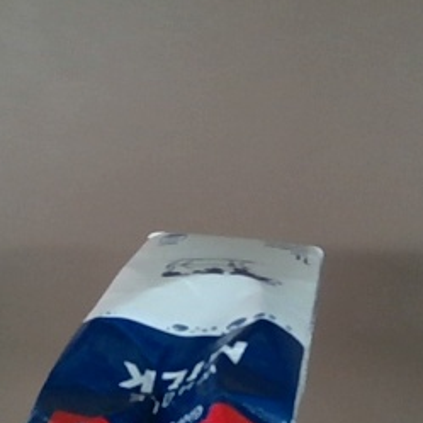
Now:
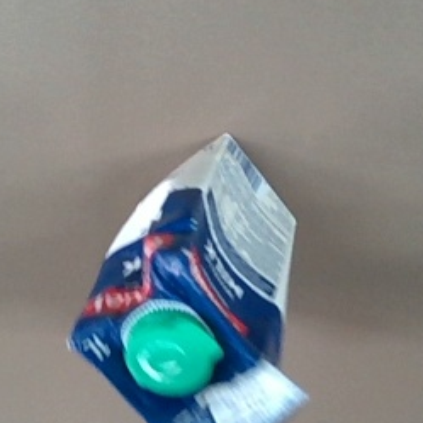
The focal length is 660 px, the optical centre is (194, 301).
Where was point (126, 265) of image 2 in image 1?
moved
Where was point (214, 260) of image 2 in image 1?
moved
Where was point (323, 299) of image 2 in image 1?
out of view
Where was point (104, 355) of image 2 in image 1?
moved
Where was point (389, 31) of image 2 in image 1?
out of view
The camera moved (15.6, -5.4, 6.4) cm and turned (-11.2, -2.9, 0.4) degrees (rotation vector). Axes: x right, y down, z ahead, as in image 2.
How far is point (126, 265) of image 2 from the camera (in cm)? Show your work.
Match in image 1: it moved, so can't triangulate
Depth ~ 26.1 cm
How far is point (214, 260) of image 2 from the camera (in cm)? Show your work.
Match in image 1: it moved, so can't triangulate
Depth ~ 25.5 cm
